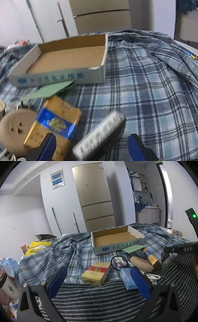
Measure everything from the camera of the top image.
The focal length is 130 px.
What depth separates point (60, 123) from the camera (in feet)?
0.515

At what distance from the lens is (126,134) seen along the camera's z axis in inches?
6.38

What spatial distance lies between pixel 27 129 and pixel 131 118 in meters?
0.153

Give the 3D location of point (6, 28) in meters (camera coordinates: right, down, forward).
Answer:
(-2.187, -1.399, 2.366)

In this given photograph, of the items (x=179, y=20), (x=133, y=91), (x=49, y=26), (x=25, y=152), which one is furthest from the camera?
(x=49, y=26)

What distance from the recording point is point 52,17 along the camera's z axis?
155.2 centimetres

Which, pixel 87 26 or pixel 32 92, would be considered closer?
pixel 32 92

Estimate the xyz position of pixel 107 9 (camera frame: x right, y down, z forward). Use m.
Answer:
(0.082, -0.650, 1.045)

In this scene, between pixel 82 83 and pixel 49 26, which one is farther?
pixel 49 26

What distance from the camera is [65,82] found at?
0.247 metres

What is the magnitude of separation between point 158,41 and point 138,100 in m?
0.199

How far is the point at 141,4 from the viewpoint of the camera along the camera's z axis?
136.1 centimetres

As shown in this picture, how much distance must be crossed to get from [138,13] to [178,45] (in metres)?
1.444

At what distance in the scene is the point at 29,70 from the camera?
0.344 metres

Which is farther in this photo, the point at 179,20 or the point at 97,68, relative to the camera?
the point at 179,20

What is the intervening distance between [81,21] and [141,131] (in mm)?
1182

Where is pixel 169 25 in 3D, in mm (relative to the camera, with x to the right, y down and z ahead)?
(727, -597, 1112)

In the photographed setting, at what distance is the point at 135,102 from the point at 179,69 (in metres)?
0.113

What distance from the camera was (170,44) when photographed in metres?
0.281

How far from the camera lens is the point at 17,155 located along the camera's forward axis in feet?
0.384

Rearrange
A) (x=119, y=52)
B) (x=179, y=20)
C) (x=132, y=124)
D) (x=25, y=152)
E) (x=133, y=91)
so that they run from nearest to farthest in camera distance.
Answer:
1. (x=25, y=152)
2. (x=132, y=124)
3. (x=133, y=91)
4. (x=119, y=52)
5. (x=179, y=20)

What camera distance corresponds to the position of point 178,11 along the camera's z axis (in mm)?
1015

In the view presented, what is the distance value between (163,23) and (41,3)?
1514 mm
